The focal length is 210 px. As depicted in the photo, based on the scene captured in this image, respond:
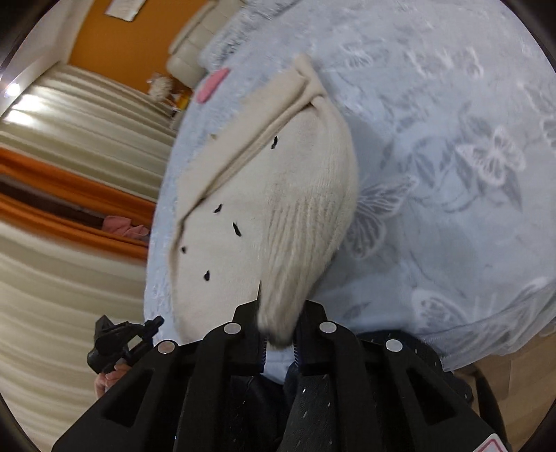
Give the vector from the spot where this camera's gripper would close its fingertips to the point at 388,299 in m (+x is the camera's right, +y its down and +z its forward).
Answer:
(0.091, 0.019, 0.032)

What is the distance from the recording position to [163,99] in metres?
1.749

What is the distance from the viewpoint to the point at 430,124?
165mm

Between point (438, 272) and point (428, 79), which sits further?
point (428, 79)

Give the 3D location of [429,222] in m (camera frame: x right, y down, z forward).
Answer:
(0.129, -0.010, 0.153)

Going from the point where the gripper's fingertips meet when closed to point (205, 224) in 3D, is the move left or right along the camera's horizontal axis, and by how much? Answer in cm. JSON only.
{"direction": "left", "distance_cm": 15.5}

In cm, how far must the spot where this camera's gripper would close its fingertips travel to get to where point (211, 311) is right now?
25.1

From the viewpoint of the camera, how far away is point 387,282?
0.545 feet

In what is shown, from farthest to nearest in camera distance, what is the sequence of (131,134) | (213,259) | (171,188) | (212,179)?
1. (131,134)
2. (171,188)
3. (212,179)
4. (213,259)

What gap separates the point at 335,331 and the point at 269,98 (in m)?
0.448

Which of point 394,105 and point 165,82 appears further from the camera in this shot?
point 165,82

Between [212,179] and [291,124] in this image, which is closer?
[291,124]

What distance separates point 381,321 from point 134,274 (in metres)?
1.485

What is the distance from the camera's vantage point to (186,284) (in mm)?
426

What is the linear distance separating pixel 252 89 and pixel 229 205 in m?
0.392

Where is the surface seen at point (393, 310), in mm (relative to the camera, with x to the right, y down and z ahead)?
(95, 64, 154)

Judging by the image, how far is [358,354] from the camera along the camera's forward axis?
63 millimetres

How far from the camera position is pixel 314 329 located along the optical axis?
8.3 cm

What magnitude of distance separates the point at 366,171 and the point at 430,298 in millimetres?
143

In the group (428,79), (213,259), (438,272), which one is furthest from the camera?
(213,259)

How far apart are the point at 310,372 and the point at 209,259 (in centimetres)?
34.1

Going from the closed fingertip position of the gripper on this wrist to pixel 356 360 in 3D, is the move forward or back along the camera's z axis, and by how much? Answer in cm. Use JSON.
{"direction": "back", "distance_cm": 6.9}

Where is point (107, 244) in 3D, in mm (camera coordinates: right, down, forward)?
(-1104, 70, 1051)

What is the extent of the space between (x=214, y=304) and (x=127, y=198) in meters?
1.467

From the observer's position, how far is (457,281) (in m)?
0.123

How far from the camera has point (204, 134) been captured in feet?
2.219

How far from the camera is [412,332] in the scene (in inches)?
5.43
